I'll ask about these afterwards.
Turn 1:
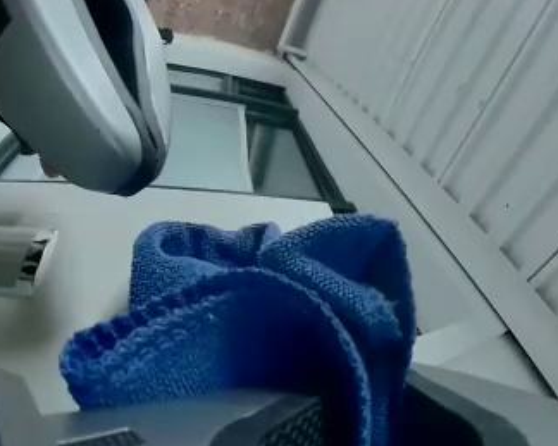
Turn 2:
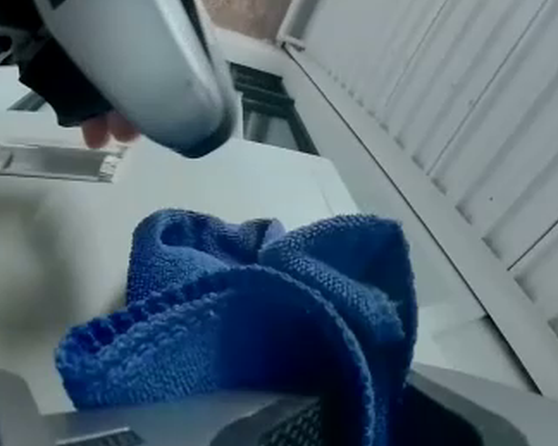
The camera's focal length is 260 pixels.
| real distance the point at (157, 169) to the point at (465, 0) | 205.5 cm. |
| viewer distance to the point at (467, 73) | 109.4 cm. |
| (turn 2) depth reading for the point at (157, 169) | 17.7 cm. |
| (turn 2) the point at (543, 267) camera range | 67.7 cm. |
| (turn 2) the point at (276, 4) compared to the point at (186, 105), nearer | The point at (186, 105). |
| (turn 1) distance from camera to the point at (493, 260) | 83.1 cm. |
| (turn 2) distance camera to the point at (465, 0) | 108.5 cm. |
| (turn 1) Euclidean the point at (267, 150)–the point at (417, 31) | 153.8 cm. |
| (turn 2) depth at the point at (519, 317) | 65.4 cm. |
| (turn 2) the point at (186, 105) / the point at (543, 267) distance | 124.5 cm. |
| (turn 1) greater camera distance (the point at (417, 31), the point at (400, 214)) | The point at (417, 31). |
